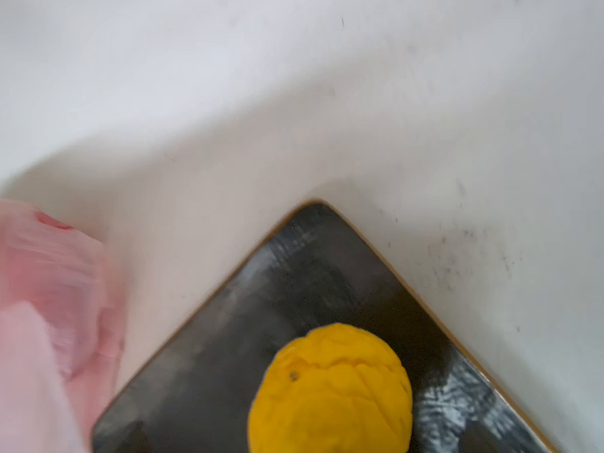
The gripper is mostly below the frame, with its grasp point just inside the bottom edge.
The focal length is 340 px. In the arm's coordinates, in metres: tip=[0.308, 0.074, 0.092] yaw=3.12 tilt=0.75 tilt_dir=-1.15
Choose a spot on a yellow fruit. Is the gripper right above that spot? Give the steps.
Yellow fruit: at (331, 405)
Where the gripper would land: (319, 424)
Offset right in the image ≈ 0.004 m
Offset up in the image ≈ 0.005 m
Image right, in the arm's axes = (cos(yaw), sin(yaw)) = (cos(3.12), sin(3.12)) = (-1.000, 0.022)
Image up, in the arm's axes = (-sin(yaw), cos(yaw)) = (-0.022, -1.000)
Move = offset right × image right + offset up × image up = 0.004 × (-1.000, 0.022) + 0.005 × (-0.022, -1.000) = (-0.004, -0.005) m
Goal = tip + move = (0.308, 0.074) + (-0.004, -0.005) = (0.304, 0.069) m
Distance to move = √((-0.004)² + (-0.005)²) = 0.006 m
Lined up (within 0.02 m)? 0.006 < 0.02, so yes
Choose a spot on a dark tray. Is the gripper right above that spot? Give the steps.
Dark tray: at (311, 280)
Where the gripper would land: (319, 424)
Offset right in the image ≈ -0.020 m
Offset up in the image ≈ 0.048 m
Image right, in the arm's axes = (cos(yaw), sin(yaw)) = (cos(3.12), sin(3.12)) = (-1.000, 0.022)
Image up, in the arm's axes = (-sin(yaw), cos(yaw)) = (-0.022, -1.000)
Move = offset right × image right + offset up × image up = -0.020 × (-1.000, 0.022) + 0.048 × (-0.022, -1.000) = (0.019, -0.048) m
Goal = tip + move = (0.308, 0.074) + (0.019, -0.048) = (0.327, 0.026) m
Distance to move = √(0.019² + (-0.048)²) = 0.052 m
Lined up (within 0.02 m)? 0.052 ≥ 0.02, so no
